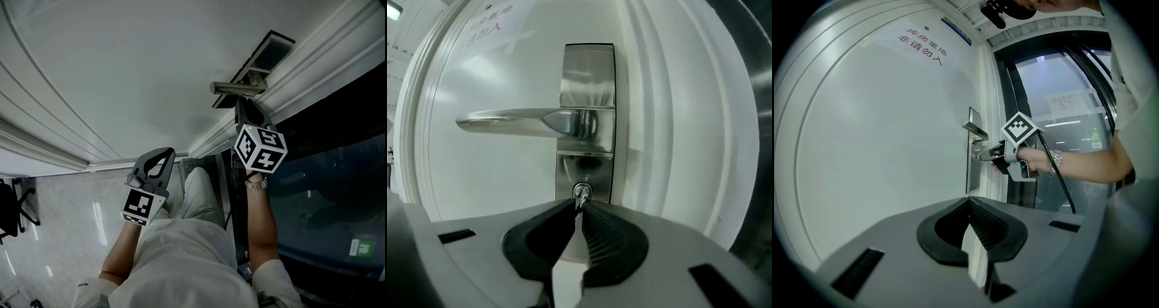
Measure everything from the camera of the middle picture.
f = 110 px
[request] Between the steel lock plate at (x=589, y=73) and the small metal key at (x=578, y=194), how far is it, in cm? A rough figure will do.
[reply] 15
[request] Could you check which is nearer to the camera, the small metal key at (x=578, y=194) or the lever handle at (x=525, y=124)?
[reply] lever handle
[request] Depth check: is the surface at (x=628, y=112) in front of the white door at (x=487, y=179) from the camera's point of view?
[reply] Yes
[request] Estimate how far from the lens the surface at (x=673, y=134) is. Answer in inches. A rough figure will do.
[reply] 4
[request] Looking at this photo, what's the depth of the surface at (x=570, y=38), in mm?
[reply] 123
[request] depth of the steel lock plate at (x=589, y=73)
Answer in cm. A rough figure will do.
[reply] 12
